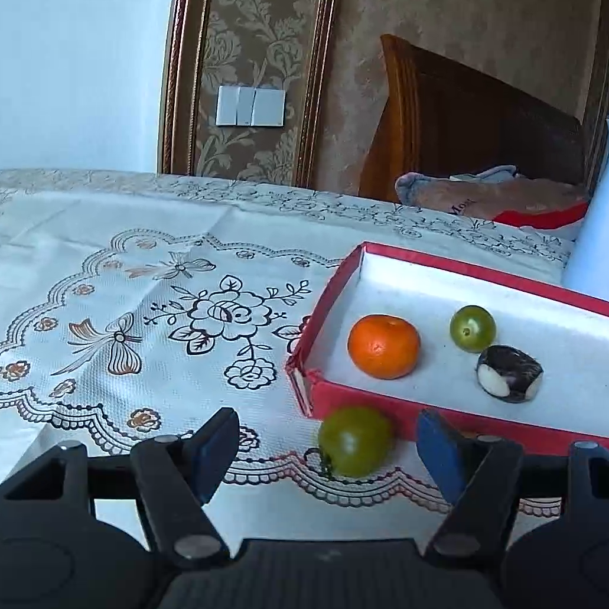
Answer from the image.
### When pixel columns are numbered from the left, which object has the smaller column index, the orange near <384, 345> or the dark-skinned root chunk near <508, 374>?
the orange

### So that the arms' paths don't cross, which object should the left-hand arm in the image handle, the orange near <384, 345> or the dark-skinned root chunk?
the orange

